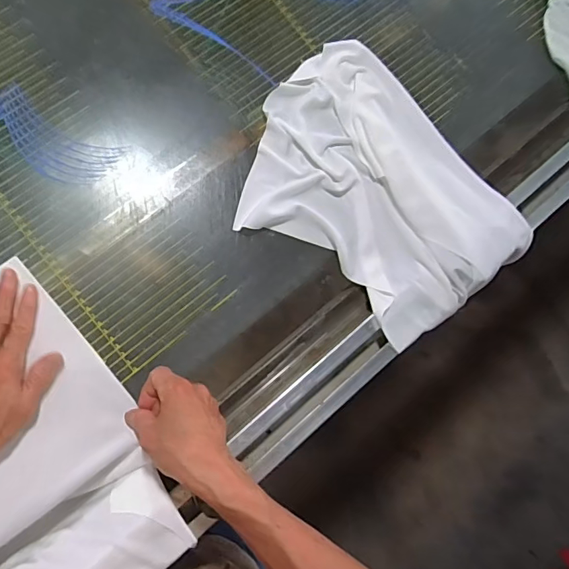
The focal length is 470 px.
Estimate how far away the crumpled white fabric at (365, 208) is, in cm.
52.7
